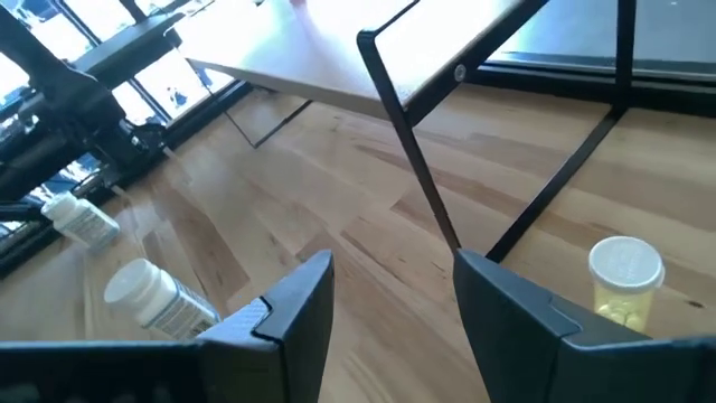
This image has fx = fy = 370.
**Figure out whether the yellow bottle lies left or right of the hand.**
Right

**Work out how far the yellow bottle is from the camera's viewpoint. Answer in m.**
0.159 m

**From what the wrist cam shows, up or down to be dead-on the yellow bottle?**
Down

